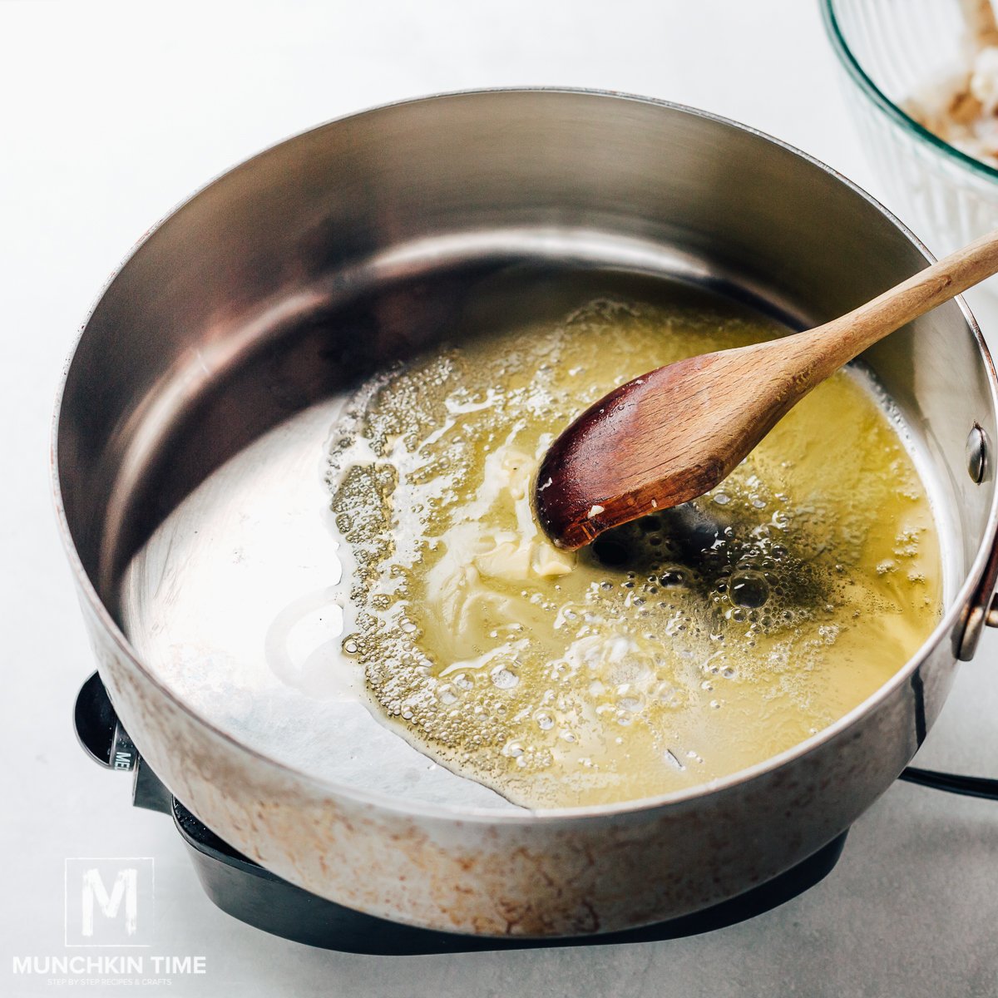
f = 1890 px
Q: Find the depth of the metal rivet on pan at [977, 454]. [centimetres] Use a full sentence.
A: The camera sees the metal rivet on pan at [977, 454] at a depth of 48.6 cm.
Q: what depth is the black electric burner at [350, 924] at
[centimetres] Use a full sentence.
A: The black electric burner at [350, 924] has a depth from the camera of 46.3 cm.
Q: Camera-to-spot at pixel [31, 538] range? [centimetres] Use a full sentence.
A: The z-distance from the camera to the spot at pixel [31, 538] is 56.3 cm.
Q: How much is the distance from the metal rivet on pan at [977, 454] to the black electric burner at [350, 924]? [centimetres] Use a full sentence.
A: The 3D distance between the metal rivet on pan at [977, 454] and the black electric burner at [350, 924] comes to 19.9 cm.
Q: Please report the distance between the lens and the spot at pixel [447, 267]. [centimetres] Tell me briefly.
A: The depth of the spot at pixel [447, 267] is 57.5 cm.
Q: What distance is there between the spot at pixel [176, 511] and the spot at pixel [31, 538]? [centimetres] Use a full sentence.
A: A string stretched from the spot at pixel [176, 511] to the spot at pixel [31, 538] would measure 6.9 cm.
Q: How distant is the spot at pixel [447, 267] from the spot at pixel [773, 550]? [centimetres] Use a full sentence.
A: The segment joining the spot at pixel [773, 550] and the spot at pixel [447, 267] has a length of 14.4 cm.
